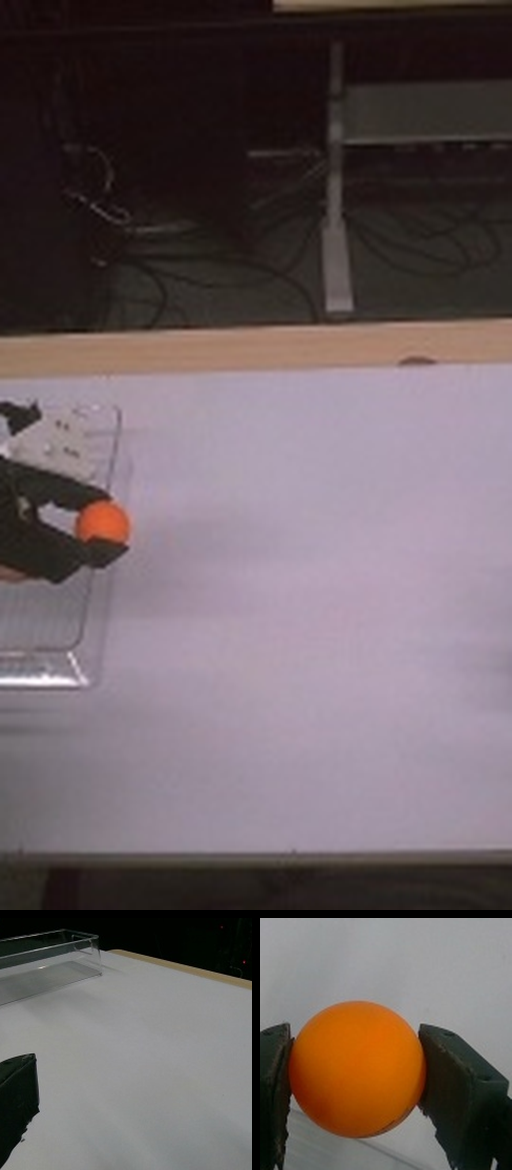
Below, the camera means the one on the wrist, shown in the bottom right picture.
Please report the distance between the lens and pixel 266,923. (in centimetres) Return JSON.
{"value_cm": 27.5}
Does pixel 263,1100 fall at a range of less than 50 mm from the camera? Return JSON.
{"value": false}
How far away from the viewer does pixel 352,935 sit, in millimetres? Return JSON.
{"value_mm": 271}
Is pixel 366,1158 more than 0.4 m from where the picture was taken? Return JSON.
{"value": false}
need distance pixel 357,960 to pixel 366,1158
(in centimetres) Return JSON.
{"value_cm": 15.1}
